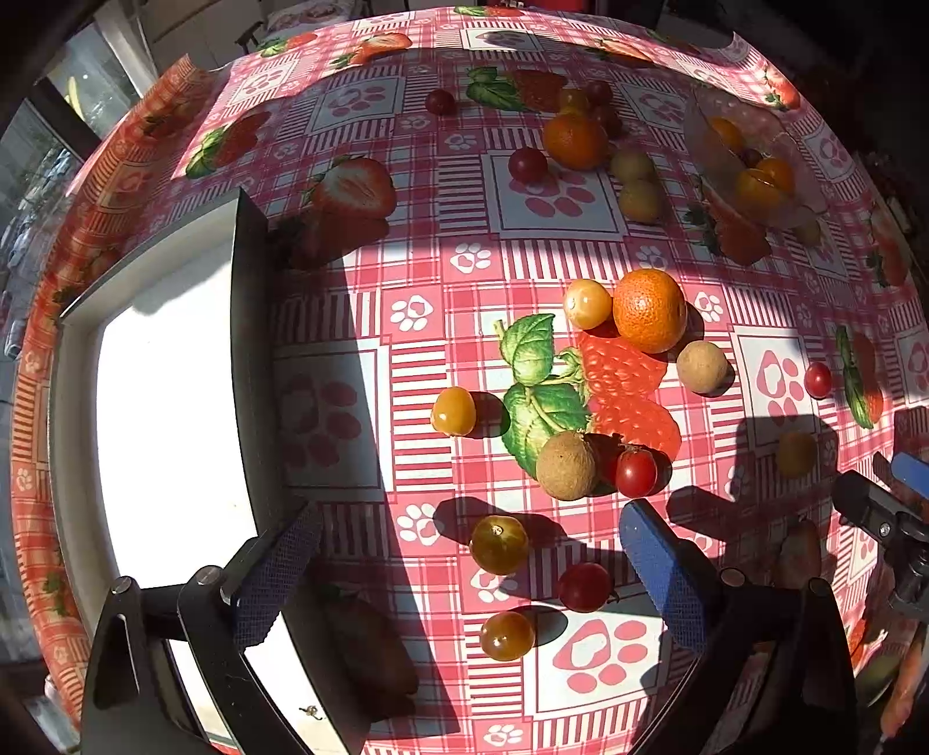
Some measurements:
Q: Rotate the picture 270 degrees clockwise. Does the orange at pixel (650, 308) end up above or below the small yellow tomato at pixel (453, 410)?
A: above
Q: If a robot sorting these two by position mixed up its rule and ordered them left-to-right instead of right-to-left, which comes first, the orange at pixel (650, 308) or the small yellow tomato at pixel (453, 410)?
A: the small yellow tomato
